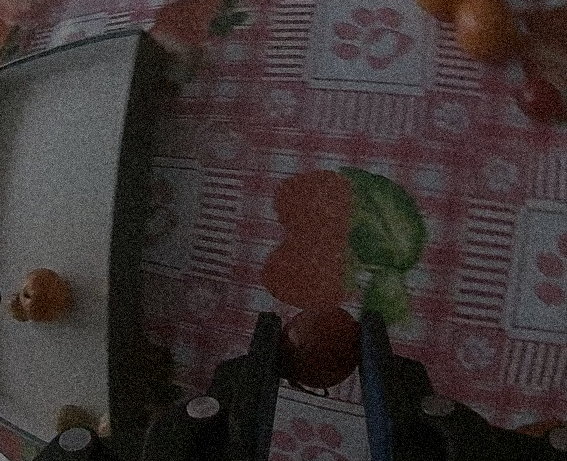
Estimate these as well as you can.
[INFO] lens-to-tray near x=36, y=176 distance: 12 in
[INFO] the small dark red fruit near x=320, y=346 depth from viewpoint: 4 in
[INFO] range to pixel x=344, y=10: 10 in
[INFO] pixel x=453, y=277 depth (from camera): 8 in
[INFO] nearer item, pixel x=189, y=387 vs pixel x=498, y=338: pixel x=498, y=338
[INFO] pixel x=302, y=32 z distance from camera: 10 in
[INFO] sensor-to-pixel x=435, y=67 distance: 9 in
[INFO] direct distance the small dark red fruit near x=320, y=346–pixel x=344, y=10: 9 in
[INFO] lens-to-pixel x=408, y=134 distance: 9 in
